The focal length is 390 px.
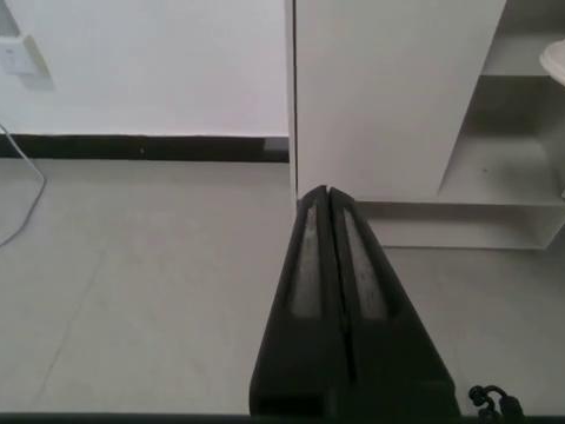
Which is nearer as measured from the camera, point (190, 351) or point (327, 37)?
point (327, 37)

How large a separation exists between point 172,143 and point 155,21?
28.6 cm

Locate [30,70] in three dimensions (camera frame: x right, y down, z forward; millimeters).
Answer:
(-546, -307, 852)

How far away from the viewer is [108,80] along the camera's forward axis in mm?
886

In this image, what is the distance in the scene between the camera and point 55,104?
0.933m

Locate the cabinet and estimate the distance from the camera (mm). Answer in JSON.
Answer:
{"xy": [392, 94], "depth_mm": 565}

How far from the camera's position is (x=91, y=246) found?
33.01 inches

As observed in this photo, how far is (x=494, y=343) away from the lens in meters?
0.664

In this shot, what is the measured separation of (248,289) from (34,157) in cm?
70.9

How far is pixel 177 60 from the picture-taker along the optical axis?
0.845 m

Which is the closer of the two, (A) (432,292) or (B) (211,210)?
(A) (432,292)

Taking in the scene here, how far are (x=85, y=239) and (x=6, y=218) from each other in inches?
8.48

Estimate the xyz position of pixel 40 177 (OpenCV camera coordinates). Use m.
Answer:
(-0.611, -0.087, 0.992)

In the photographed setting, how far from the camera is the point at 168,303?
2.429 feet

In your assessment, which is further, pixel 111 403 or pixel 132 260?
pixel 132 260

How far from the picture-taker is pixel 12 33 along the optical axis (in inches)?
32.12

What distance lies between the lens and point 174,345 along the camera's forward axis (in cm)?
68.3

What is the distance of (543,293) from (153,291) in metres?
0.761
